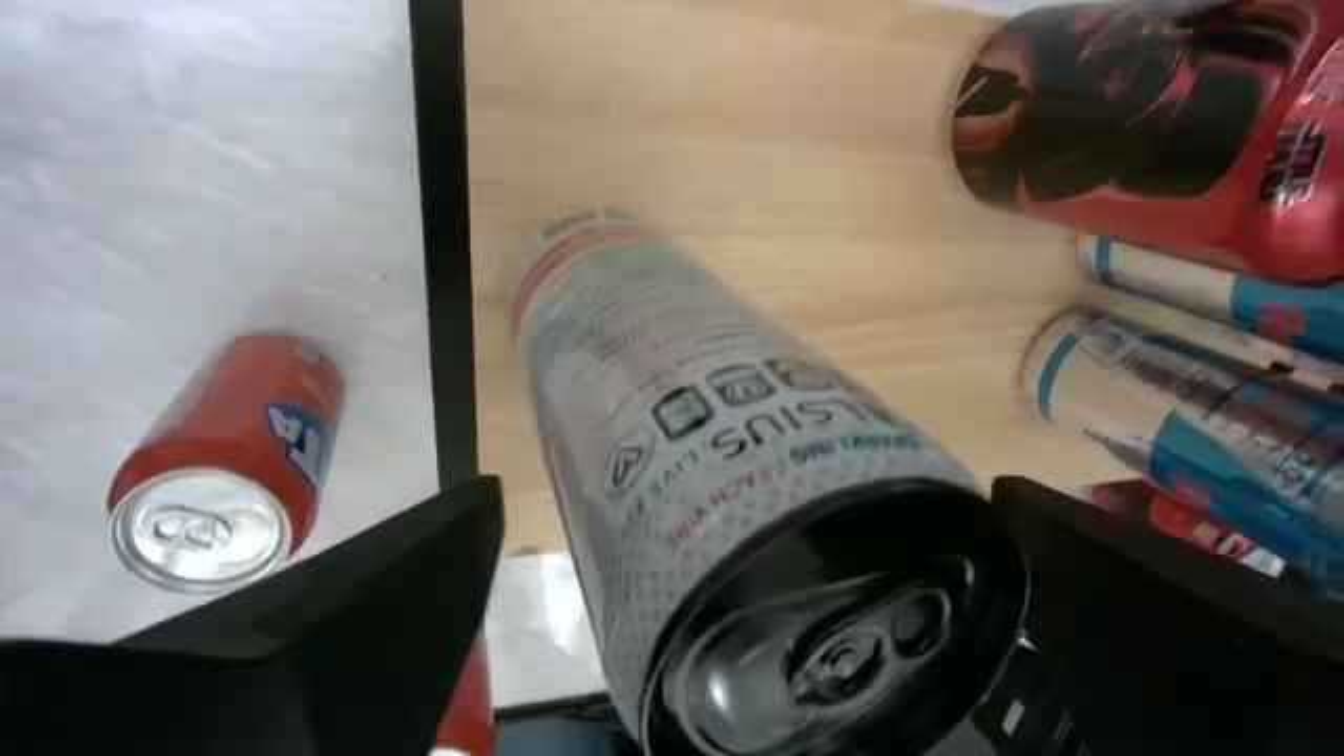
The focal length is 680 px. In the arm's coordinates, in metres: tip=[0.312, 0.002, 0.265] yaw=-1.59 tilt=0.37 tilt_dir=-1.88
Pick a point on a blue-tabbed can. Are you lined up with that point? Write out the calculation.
Blue-tabbed can: at (1225, 431)
Going straight down, the gripper lands at: (741, 503)
Offset right in the picture ≈ 0.183 m
Offset up in the picture ≈ -0.041 m, after correcting for the viewing angle (in raw pixels, the point is above the landing spot)
Picture right, in the arm's axes = (cos(yaw), sin(yaw)) = (cos(-1.59), sin(-1.59)) = (-0.019, -1.000)
Picture up, in the arm's axes = (-sin(yaw), cos(yaw)) = (1.000, -0.019)
Move = offset right × picture right + offset up × picture up = 0.183 × (-0.019, -1.000) + (-0.041) × (1.000, -0.019) = (-0.044, -0.182) m
Goal = tip + move = (0.312, 0.002) + (-0.044, -0.182) = (0.268, -0.180) m
Distance to move = √((-0.044)² + (-0.182)²) = 0.187 m
Lined up (within 0.02 m)? 0.187 ≥ 0.02, so no
